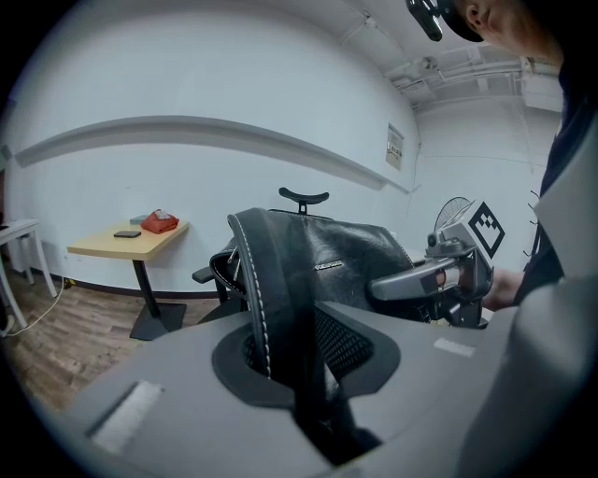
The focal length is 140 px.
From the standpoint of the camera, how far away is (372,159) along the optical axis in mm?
1299

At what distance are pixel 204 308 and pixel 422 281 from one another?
56.07 inches

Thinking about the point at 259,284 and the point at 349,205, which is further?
the point at 349,205

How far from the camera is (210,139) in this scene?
783 millimetres

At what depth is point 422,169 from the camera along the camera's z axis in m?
1.627

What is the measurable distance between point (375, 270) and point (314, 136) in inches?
46.31

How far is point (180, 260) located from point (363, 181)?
1960 millimetres

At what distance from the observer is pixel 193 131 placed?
0.707m

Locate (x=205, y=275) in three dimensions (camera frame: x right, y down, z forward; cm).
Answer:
(-37.3, 14.8, 47.8)

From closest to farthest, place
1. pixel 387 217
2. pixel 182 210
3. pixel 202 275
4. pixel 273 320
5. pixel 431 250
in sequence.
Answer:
pixel 273 320 → pixel 431 250 → pixel 202 275 → pixel 182 210 → pixel 387 217

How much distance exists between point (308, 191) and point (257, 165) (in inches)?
19.60

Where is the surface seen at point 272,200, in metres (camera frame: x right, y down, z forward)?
(-0.233, -0.309, 1.118)

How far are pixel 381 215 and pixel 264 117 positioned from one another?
173.0cm

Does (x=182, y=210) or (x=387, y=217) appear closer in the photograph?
(x=182, y=210)

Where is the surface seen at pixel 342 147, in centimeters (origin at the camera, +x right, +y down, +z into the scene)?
(37.1, -81.5, 110.7)

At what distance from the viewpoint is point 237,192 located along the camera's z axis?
984 mm

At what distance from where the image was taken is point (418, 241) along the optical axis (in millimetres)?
1731

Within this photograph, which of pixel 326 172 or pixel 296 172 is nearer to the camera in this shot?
pixel 296 172

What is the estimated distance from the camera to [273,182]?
108.3 cm

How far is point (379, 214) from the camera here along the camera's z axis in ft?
5.672

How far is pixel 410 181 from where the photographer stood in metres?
1.733

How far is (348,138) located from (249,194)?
3.349 feet

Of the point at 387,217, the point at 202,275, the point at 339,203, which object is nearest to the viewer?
the point at 202,275
